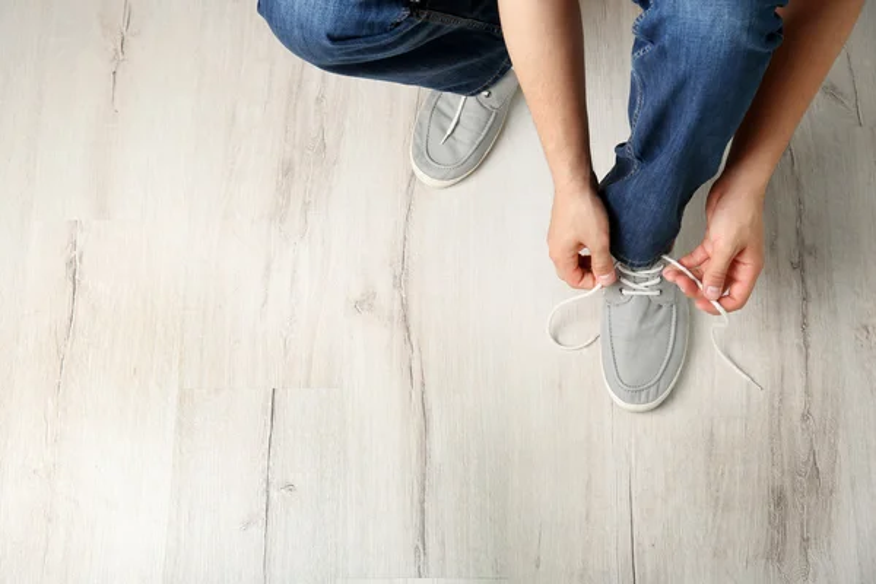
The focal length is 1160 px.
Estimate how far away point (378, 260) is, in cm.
143.6
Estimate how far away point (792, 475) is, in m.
1.347
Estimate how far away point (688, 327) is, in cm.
138.6
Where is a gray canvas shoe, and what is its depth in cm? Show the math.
Location: (644, 335)
Opposite edges: (622, 264), (665, 399)
Apparent size = √((665 − 622)² + (399 − 264)²) = 142 px
Real size ≈ 16.5 cm
Distance from the camera = focal length × real size ÷ apparent size = 1160 × 16.5 ÷ 142 = 134.8 cm
